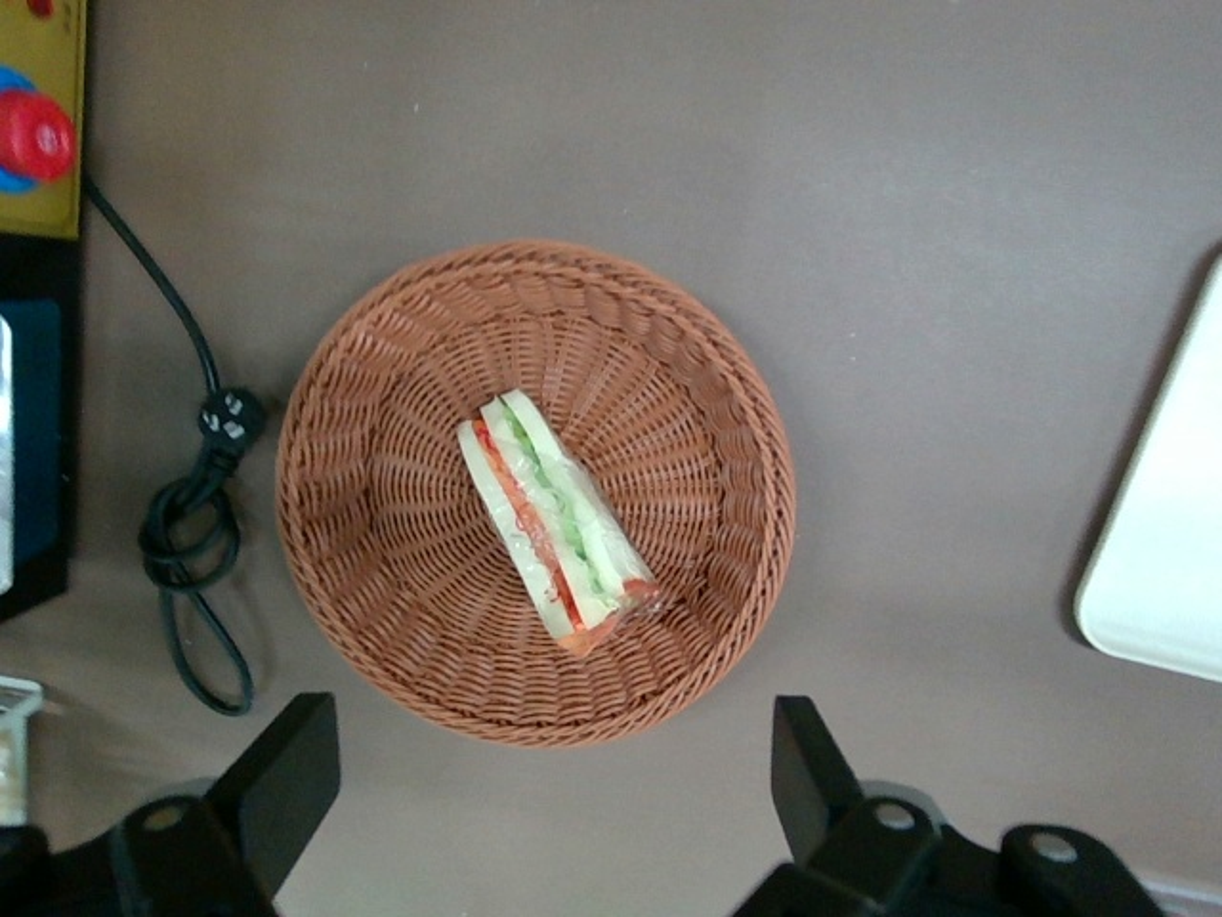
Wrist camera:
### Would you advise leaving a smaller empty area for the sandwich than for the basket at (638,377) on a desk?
yes

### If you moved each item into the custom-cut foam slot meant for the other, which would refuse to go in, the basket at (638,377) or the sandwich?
the basket

